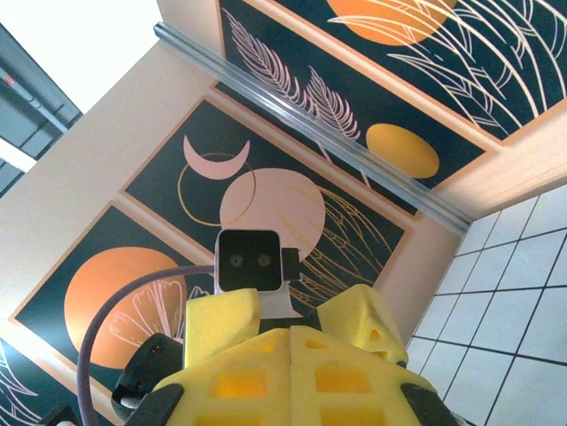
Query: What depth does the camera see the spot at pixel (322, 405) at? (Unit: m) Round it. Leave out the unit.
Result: 0.06
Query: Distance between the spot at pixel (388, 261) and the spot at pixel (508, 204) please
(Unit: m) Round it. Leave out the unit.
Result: 0.28
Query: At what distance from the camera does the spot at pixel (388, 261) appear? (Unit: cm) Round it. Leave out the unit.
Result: 83
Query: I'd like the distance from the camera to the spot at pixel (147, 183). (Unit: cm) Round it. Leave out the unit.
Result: 84
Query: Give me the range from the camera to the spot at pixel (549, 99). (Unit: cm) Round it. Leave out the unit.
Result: 49
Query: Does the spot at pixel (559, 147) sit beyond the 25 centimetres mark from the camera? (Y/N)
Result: Y
